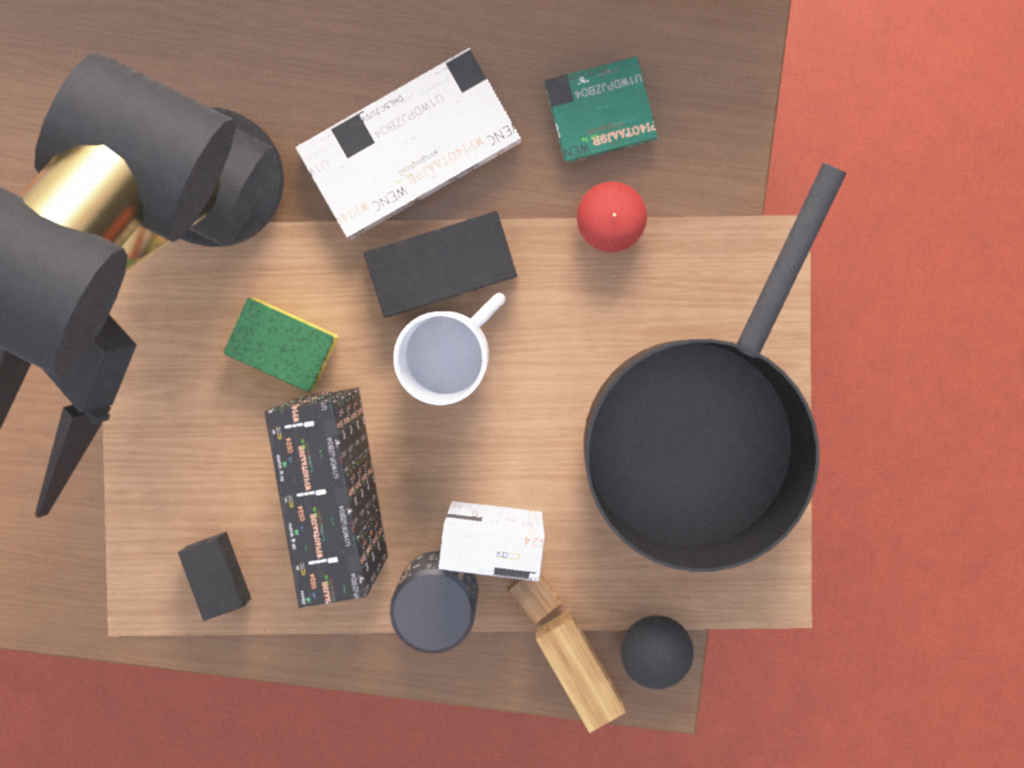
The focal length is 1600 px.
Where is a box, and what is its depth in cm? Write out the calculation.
Pixel: (440, 264)
Endpoints: (374, 285), (507, 243)
Span in pixels = √((507 - 374)² + (285 - 243)²) = 139 px
True span ≈ 12.4 cm
Depth = focal length · true span / span in pixels = 1600 · 12.4 / 139 = 142.7 cm
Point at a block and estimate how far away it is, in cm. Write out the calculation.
Pixel: (214, 576)
Endpoints: (201, 540), (227, 611)
Span in pixels = √((227 - 201)² + (611 - 540)²) = 76 px
True span ≈ 6.9 cm
Depth = focal length · true span / span in pixels = 1600 · 6.9 / 76 = 145.3 cm
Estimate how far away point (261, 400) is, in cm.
148.2
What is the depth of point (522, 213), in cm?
147.5
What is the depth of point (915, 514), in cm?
209.7
